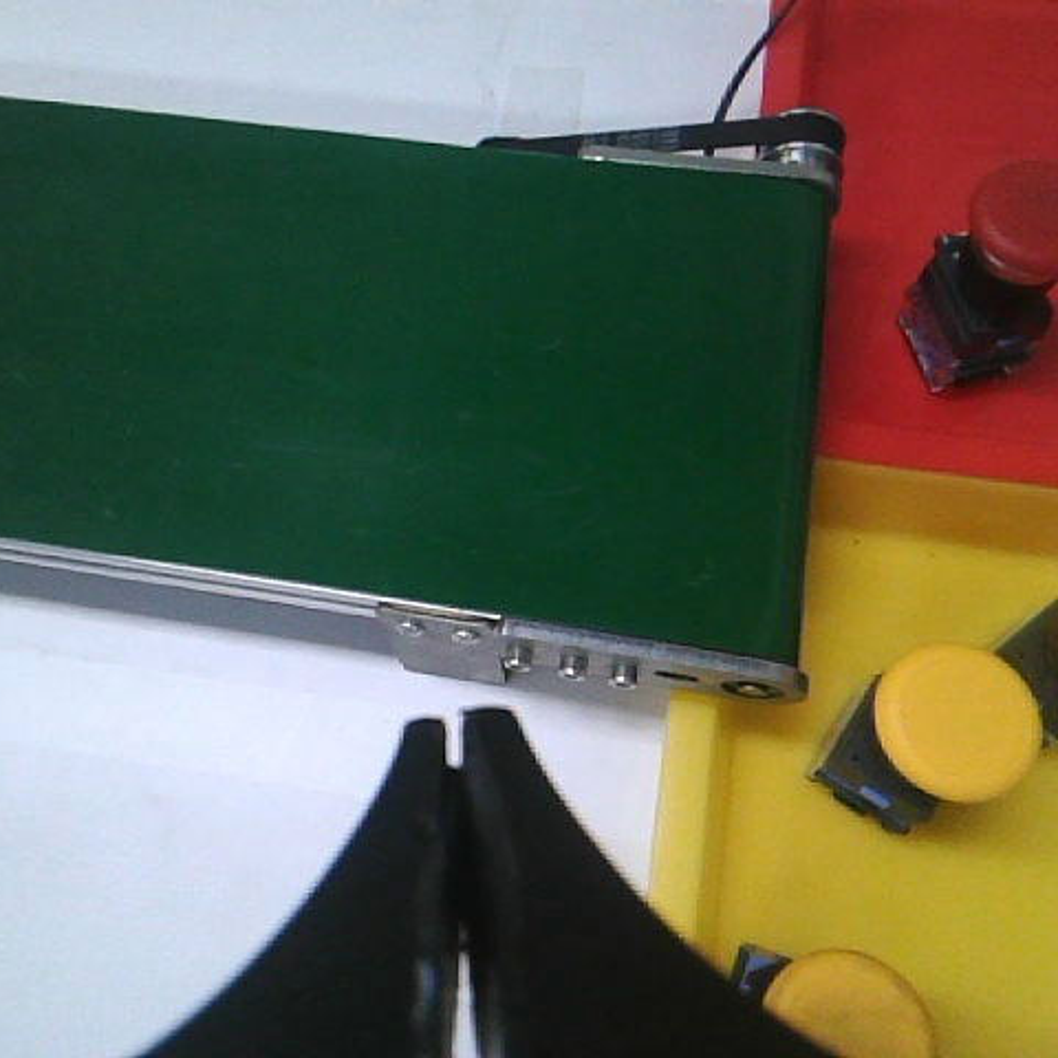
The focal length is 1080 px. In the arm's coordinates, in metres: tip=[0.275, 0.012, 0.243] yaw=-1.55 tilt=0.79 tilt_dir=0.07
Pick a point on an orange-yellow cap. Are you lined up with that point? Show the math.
Orange-yellow cap: at (838, 997)
Spot straight below the gripper: (521, 935)
Gap right in the image: about 0.072 m
Gap up in the image: about -0.018 m
Image right, in the arm's axes = (cos(yaw), sin(yaw)) = (cos(-1.55), sin(-1.55)) = (0.021, -1.000)
Image up, in the arm's axes = (-sin(yaw), cos(yaw)) = (1.000, 0.021)
Move = gap right * image right + gap up * image up = 0.072 * (0.021, -1.000) + (-0.018) * (1.000, 0.021) = (-0.016, -0.072) m
Goal = tip + move = (0.275, 0.012) + (-0.016, -0.072) = (0.259, -0.060) m
Length of the move = sqrt((-0.016)^2 + (-0.072)^2) = 0.074 m
Lined up (within 0.02 m)? 0.074 >= 0.02, so no
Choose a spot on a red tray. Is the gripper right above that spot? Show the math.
Red tray: at (946, 93)
Spot straight below the gripper: (521, 935)
Gap right in the image: about 0.178 m
Gap up in the image: about 0.298 m
Image right, in the arm's axes = (cos(yaw), sin(yaw)) = (cos(-1.55), sin(-1.55)) = (0.021, -1.000)
Image up, in the arm's axes = (-sin(yaw), cos(yaw)) = (1.000, 0.021)
Move = gap right * image right + gap up * image up = 0.178 * (0.021, -1.000) + 0.298 * (1.000, 0.021) = (0.302, -0.172) m
Goal = tip + move = (0.275, 0.012) + (0.302, -0.172) = (0.577, -0.160) m
Length of the move = sqrt(0.302^2 + (-0.172)^2) = 0.348 m
Lined up (within 0.02 m)? 0.348 >= 0.02, so no
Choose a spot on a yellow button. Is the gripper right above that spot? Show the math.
Yellow button: at (955, 710)
Spot straight below the gripper: (521, 935)
Gap right in the image: about 0.109 m
Gap up in the image: about 0.044 m
Image right, in the arm's axes = (cos(yaw), sin(yaw)) = (cos(-1.55), sin(-1.55)) = (0.021, -1.000)
Image up, in the arm's axes = (-sin(yaw), cos(yaw)) = (1.000, 0.021)
Move = gap right * image right + gap up * image up = 0.109 * (0.021, -1.000) + 0.044 * (1.000, 0.021) = (0.046, -0.108) m
Goal = tip + move = (0.275, 0.012) + (0.046, -0.108) = (0.321, -0.096) m
Length of the move = sqrt(0.046^2 + (-0.108)^2) = 0.117 m
Lined up (within 0.02 m)? 0.117 >= 0.02, so no
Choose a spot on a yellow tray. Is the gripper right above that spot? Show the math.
Yellow tray: at (1019, 904)
Spot straight below the gripper: (521, 935)
Gap right in the image: about 0.143 m
Gap up in the image: about 0.005 m
Image right, in the arm's axes = (cos(yaw), sin(yaw)) = (cos(-1.55), sin(-1.55)) = (0.021, -1.000)
Image up, in the arm's axes = (-sin(yaw), cos(yaw)) = (1.000, 0.021)
Move = gap right * image right + gap up * image up = 0.143 * (0.021, -1.000) + 0.005 * (1.000, 0.021) = (0.008, -0.143) m
Goal = tip + move = (0.275, 0.012) + (0.008, -0.143) = (0.283, -0.131) m
Length of the move = sqrt(0.008^2 + (-0.143)^2) = 0.143 m
Lined up (within 0.02 m)? 0.143 >= 0.02, so no
